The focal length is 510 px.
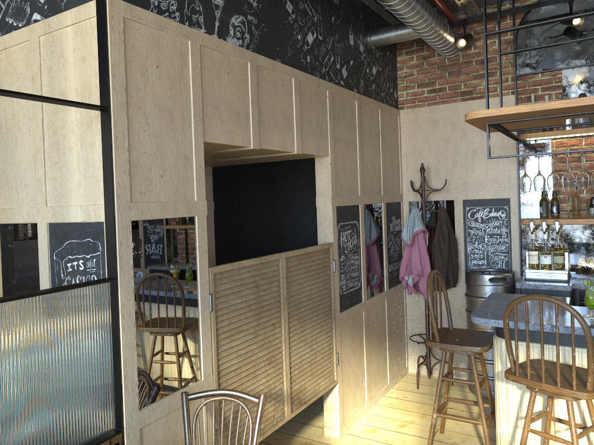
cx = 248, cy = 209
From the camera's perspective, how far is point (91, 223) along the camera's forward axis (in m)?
2.08

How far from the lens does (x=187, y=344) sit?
91.1 inches

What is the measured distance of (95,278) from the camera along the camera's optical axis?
6.82 feet

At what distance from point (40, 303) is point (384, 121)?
141 inches

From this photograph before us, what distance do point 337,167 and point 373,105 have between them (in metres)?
0.93

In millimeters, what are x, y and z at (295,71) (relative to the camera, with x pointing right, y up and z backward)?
(292, 863, -3197)

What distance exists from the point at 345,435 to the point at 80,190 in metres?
2.69

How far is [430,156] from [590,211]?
4.42 feet

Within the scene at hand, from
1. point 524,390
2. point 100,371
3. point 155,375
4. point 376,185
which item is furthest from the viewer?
point 376,185

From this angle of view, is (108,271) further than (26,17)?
No

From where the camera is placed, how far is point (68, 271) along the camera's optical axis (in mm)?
2176

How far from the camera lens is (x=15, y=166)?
7.79ft

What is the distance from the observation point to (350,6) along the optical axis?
13.1 ft

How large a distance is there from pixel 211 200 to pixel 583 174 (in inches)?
100

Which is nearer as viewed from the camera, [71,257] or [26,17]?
[71,257]

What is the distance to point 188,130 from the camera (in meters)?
2.36

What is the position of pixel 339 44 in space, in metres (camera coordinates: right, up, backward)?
(0.67, 1.22, -3.80)

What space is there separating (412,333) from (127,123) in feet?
12.6

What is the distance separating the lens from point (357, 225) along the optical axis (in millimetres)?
3975

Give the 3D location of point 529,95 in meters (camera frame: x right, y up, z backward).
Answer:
(2.36, 0.95, -4.29)

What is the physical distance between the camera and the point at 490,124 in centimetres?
316

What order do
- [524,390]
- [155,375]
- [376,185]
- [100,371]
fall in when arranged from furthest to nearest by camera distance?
[376,185], [524,390], [155,375], [100,371]
